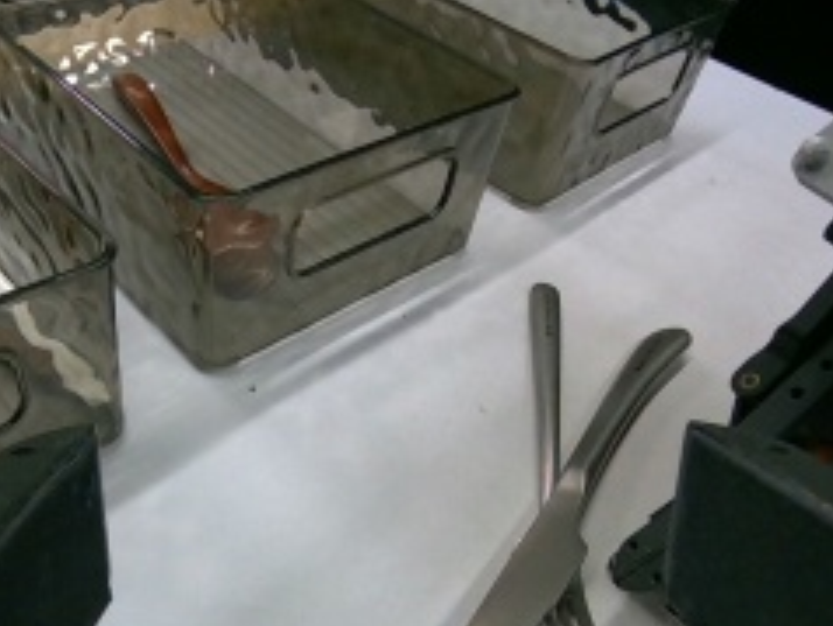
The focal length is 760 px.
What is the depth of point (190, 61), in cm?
43.9
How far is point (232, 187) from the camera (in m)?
0.360
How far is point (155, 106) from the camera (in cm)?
38.3
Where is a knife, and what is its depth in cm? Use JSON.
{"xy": [544, 568], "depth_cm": 22.7}
